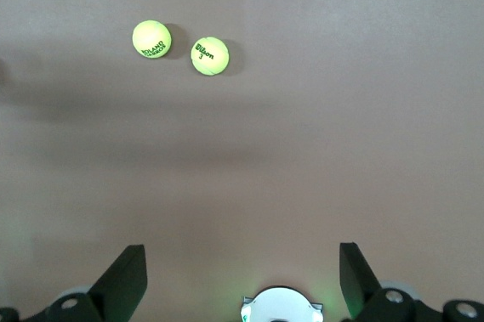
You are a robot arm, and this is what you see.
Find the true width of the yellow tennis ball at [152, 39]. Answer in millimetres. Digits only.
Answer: 68
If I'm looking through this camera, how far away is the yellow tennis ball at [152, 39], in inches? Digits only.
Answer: 23.0
